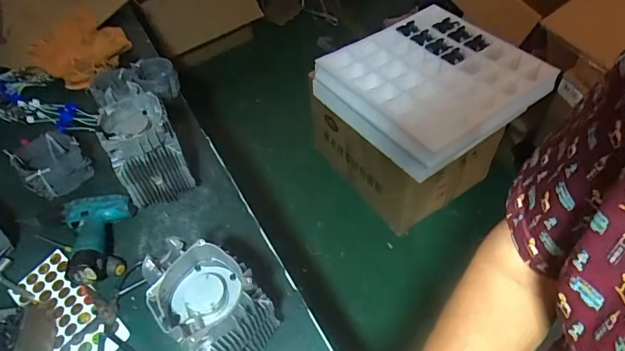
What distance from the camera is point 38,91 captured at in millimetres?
1069

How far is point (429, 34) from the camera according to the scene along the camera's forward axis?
141.8 centimetres

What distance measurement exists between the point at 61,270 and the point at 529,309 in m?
0.781

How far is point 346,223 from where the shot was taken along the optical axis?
166.2 centimetres

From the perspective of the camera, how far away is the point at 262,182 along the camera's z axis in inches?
70.61

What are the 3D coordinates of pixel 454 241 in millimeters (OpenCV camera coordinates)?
(554, 257, 1629)

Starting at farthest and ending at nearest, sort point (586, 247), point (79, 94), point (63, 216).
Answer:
1. point (79, 94)
2. point (63, 216)
3. point (586, 247)

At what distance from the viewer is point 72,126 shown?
101.0 cm

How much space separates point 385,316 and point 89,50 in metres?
1.245

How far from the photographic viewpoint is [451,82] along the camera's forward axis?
1269mm

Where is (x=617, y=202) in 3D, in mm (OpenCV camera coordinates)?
(160, 14, 219)

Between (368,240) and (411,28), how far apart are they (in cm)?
79.5

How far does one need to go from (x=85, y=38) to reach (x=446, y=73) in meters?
1.055

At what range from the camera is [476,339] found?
0.372 m

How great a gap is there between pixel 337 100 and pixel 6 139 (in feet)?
2.918

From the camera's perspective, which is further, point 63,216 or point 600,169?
point 63,216

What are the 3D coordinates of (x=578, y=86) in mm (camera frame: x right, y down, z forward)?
(850, -286, 1337)

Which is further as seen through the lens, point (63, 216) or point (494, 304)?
point (63, 216)

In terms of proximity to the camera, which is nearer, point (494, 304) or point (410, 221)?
point (494, 304)

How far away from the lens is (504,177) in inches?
73.31

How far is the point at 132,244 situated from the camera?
2.709 ft

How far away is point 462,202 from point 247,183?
888 mm

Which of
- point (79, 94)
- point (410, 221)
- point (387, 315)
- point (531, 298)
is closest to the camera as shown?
point (531, 298)
